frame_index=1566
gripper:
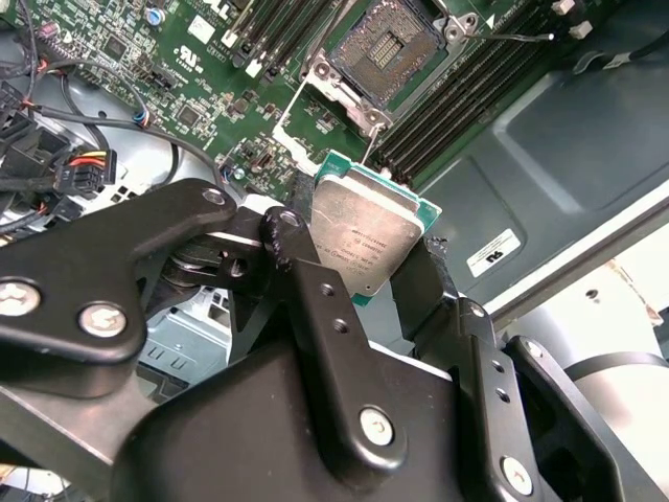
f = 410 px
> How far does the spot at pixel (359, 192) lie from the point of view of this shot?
136 millimetres
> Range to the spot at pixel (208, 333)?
302 millimetres
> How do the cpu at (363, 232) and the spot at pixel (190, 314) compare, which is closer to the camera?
the cpu at (363, 232)
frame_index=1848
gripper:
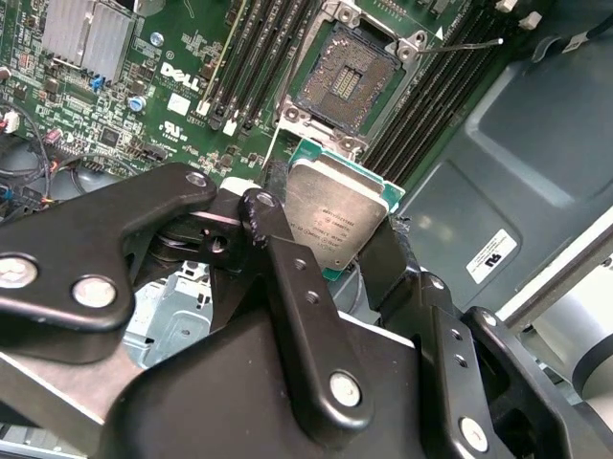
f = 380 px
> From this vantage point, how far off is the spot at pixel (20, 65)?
244 millimetres
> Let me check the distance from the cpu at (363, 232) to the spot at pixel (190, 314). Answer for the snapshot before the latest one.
190 millimetres
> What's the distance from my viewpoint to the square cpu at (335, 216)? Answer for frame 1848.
149 millimetres
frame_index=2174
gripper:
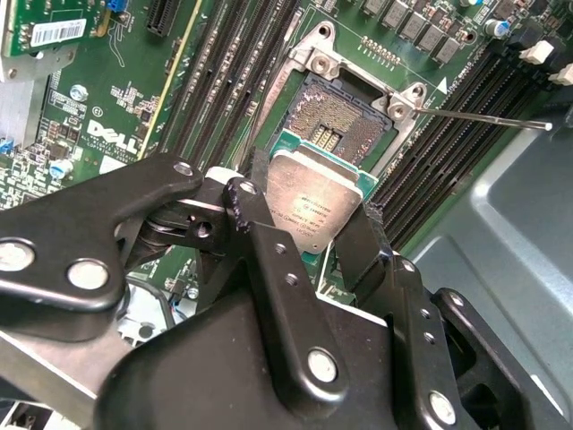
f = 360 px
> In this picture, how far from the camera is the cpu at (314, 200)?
146 millimetres
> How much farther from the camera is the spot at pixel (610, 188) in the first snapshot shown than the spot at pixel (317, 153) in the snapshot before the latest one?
44 millimetres
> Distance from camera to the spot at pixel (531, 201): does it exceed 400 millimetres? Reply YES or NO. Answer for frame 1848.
NO
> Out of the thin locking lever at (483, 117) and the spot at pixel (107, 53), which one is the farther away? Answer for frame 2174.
the spot at pixel (107, 53)
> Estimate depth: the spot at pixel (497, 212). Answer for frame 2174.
189 millimetres
